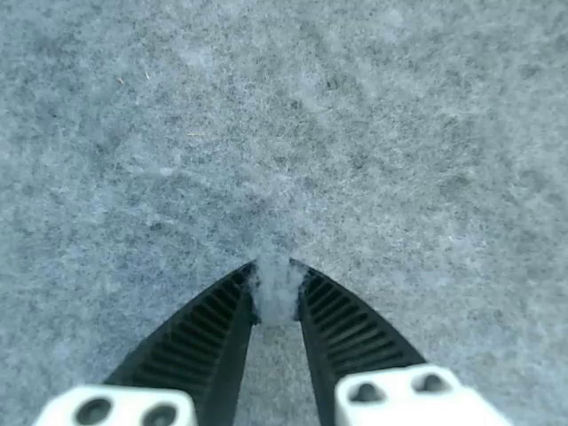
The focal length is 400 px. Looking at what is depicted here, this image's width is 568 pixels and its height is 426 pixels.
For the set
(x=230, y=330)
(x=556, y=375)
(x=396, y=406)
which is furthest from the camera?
(x=556, y=375)

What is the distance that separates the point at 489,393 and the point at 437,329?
0.083 feet

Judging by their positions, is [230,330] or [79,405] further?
[230,330]

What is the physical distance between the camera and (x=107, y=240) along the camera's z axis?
135 millimetres

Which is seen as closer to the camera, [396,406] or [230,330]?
[396,406]

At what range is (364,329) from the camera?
0.311ft

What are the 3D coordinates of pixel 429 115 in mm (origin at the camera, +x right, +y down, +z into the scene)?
(48, -31, 131)

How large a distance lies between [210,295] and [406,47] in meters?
0.10

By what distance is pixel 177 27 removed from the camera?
0.14 meters

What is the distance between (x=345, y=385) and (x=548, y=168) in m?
0.10

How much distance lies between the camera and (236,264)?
13.3cm

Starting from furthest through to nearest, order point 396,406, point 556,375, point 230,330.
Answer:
point 556,375
point 230,330
point 396,406

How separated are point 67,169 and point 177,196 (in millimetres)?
39

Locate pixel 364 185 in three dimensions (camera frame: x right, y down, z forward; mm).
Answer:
(26, -9, 131)

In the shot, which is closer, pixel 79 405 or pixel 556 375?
pixel 79 405

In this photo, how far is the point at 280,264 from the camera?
0.422ft

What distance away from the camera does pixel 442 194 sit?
130mm

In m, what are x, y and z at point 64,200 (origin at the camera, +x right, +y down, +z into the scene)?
(-0.074, -0.004, 0.136)

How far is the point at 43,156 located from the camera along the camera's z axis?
137 millimetres

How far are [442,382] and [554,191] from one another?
0.09 metres

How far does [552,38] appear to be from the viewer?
0.419 ft

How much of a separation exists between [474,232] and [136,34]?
0.13 metres

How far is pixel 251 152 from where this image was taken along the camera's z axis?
0.13 m
